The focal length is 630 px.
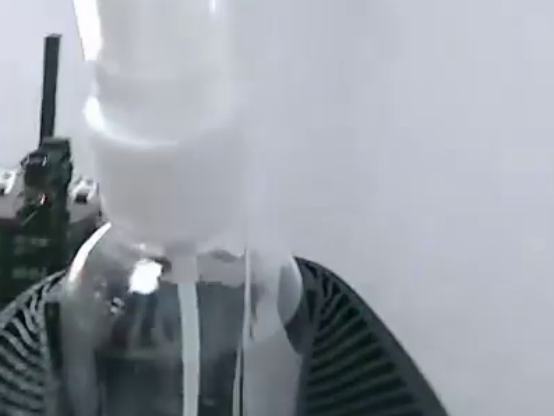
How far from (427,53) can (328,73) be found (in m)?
0.45

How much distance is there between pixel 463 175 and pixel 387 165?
10.29 inches

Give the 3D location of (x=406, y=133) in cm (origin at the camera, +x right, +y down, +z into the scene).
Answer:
(25.5, -14.8, 127.6)

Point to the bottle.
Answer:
(173, 312)

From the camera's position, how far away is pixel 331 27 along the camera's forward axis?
5.204 ft

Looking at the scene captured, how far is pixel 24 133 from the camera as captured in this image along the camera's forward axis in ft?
8.78

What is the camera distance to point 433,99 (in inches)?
46.65

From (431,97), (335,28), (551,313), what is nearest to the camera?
(551,313)

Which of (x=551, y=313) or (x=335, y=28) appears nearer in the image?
(x=551, y=313)

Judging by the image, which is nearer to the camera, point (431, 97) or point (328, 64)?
point (431, 97)

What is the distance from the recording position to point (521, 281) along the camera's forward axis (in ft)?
3.20

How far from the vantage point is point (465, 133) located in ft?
3.62

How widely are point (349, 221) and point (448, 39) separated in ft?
1.77

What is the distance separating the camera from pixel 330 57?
1.60 meters

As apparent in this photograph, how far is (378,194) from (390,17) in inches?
14.76

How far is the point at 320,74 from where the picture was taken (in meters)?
1.66

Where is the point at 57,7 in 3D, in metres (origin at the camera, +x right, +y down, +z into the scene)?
(-0.942, -0.863, 2.615)

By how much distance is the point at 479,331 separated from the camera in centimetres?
109.1
